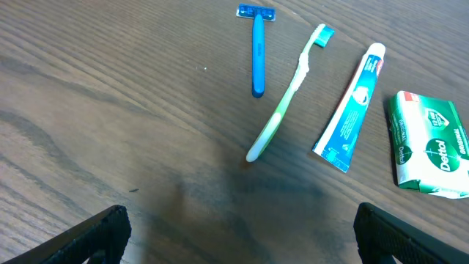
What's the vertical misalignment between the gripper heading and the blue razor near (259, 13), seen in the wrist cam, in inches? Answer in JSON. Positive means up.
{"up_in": 3}
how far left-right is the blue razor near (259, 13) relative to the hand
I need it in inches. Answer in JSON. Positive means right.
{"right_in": 1}
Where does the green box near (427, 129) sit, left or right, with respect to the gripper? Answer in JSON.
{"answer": "right"}
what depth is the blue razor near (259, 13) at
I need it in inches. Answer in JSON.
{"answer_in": 10}
